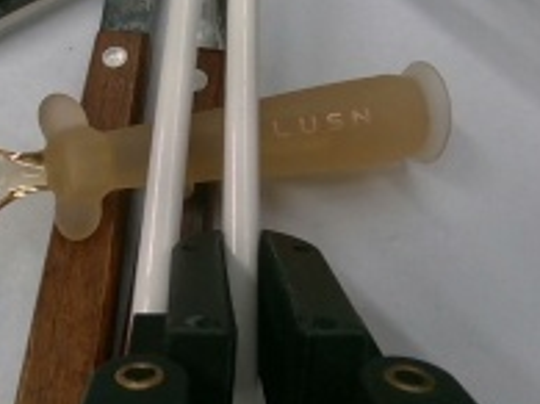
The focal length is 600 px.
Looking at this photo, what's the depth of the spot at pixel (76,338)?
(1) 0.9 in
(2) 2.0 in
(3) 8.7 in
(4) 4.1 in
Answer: (4)
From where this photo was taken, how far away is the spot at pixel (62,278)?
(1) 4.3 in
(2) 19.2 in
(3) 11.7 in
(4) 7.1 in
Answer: (1)
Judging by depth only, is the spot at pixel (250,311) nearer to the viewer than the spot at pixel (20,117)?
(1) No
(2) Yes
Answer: (2)
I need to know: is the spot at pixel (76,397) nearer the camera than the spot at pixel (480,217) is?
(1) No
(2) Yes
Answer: (2)
